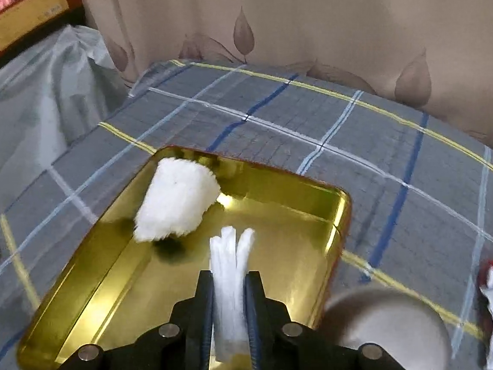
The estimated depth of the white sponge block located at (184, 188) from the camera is 20 centimetres.
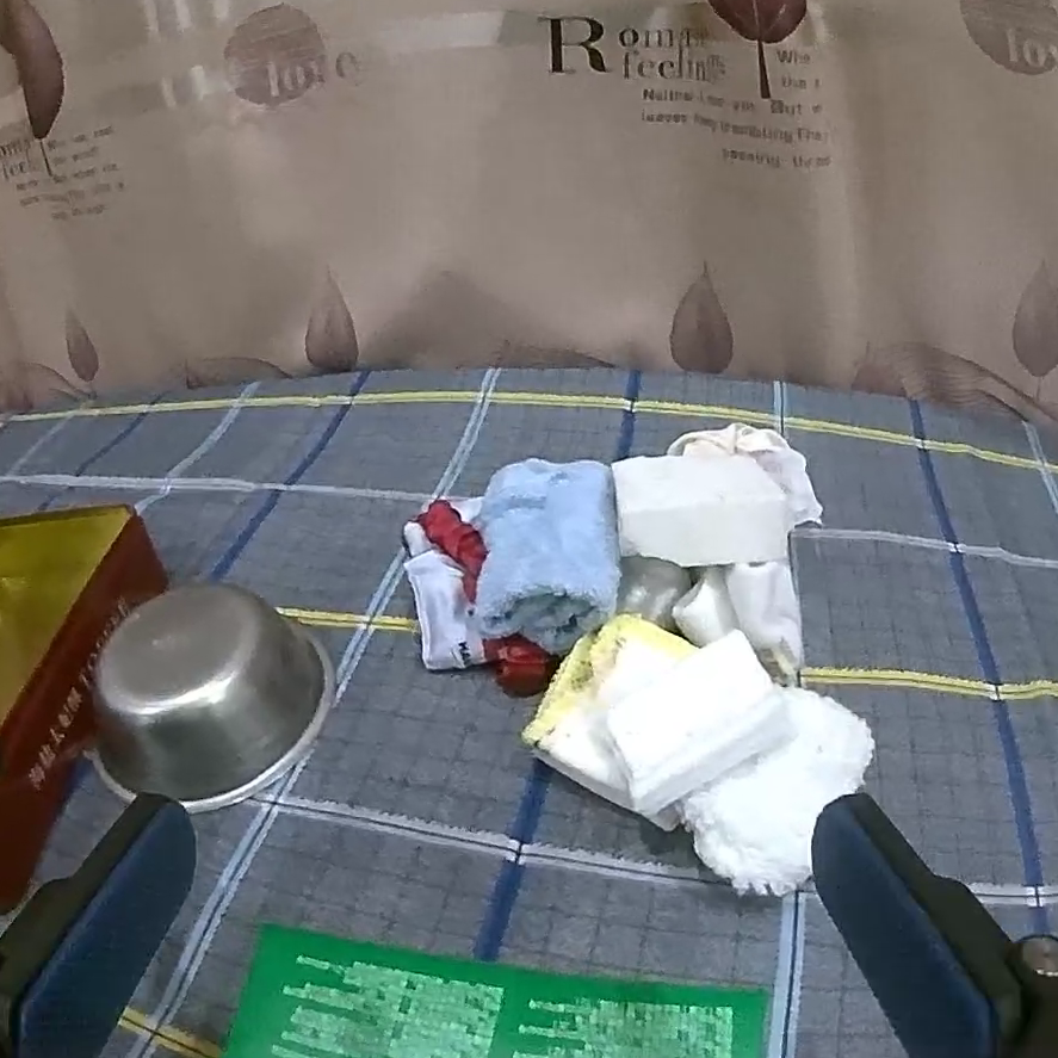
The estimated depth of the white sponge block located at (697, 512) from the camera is 28 centimetres.
